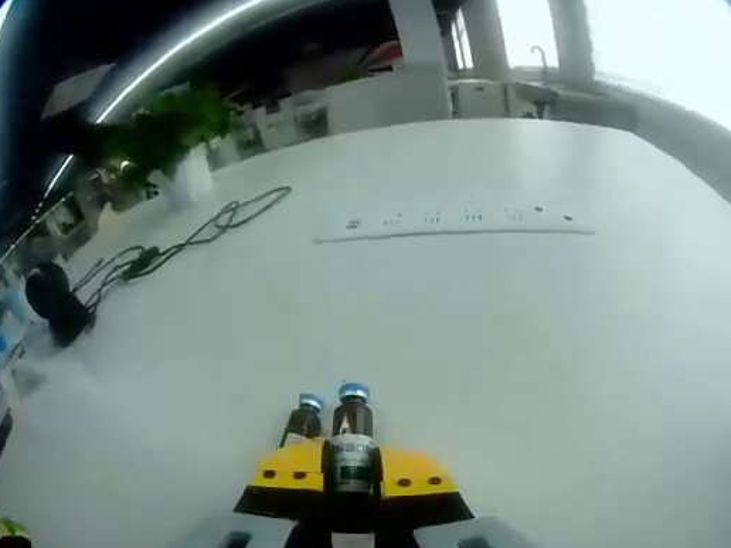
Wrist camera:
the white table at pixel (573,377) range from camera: 5.3 in
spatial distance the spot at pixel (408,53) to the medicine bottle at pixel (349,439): 194.9 in
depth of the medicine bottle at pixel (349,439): 3.9 in
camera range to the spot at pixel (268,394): 6.9 in
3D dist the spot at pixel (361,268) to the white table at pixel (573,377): 7.3 in
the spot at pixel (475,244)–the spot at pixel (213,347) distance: 9.5 in
